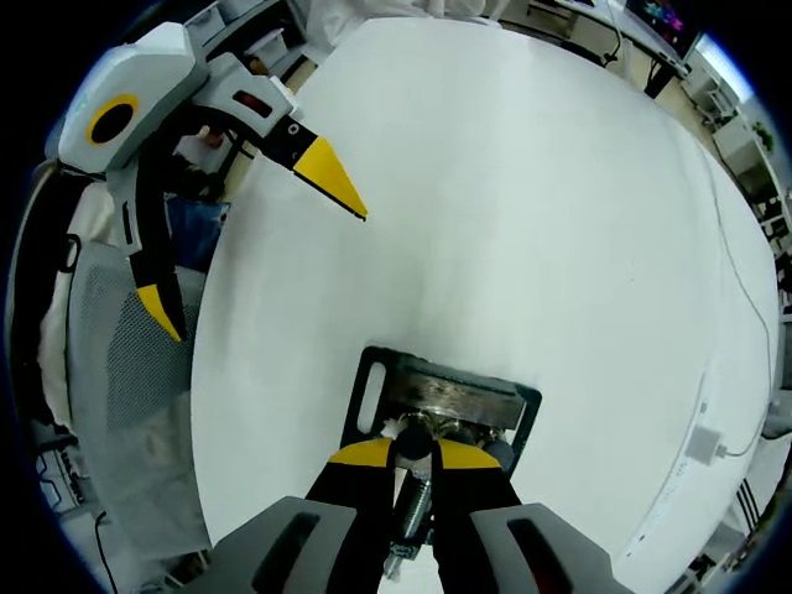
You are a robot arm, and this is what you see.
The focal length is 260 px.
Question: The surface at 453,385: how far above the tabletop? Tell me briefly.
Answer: It's 0.042m up.

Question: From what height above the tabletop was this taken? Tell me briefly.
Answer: It's 0.186m up.

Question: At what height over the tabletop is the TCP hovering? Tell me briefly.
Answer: I'd estimate 0.058m.

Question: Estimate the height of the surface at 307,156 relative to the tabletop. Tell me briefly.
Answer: Its height is 0.091m.

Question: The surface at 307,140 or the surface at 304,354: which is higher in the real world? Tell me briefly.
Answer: The surface at 307,140 is higher.

